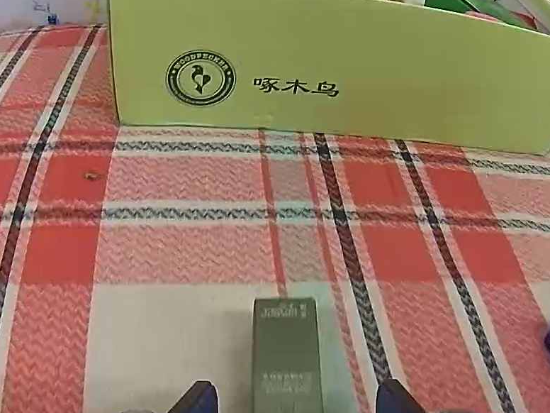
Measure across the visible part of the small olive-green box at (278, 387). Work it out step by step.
True size: about 2.1 cm
Opposite edges: (251, 387), (321, 387)
Size in pixels = 321 - 251 = 70 px
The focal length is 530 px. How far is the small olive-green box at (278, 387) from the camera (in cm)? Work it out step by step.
Distance = focal length * true size / size in pixels = 530 * 2.1 / 70 = 15.9 cm
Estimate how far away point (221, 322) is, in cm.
20.4
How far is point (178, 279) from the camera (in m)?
0.214
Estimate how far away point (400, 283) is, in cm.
23.1
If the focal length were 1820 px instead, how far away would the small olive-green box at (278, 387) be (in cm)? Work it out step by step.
Distance = focal length * true size / size in pixels = 1820 * 2.1 / 70 = 54.6 cm
